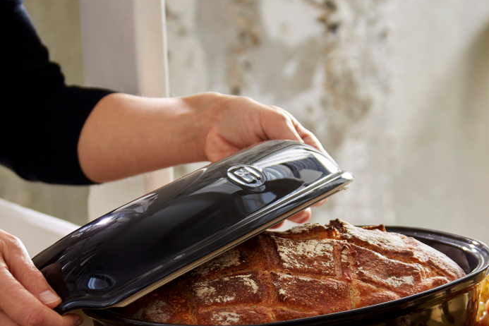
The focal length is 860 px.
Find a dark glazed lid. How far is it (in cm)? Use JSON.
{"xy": [185, 222], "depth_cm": 65.7}
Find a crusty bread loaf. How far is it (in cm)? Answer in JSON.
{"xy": [299, 276], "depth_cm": 70.6}
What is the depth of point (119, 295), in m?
0.64
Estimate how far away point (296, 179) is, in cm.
69.7
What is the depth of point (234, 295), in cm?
68.7
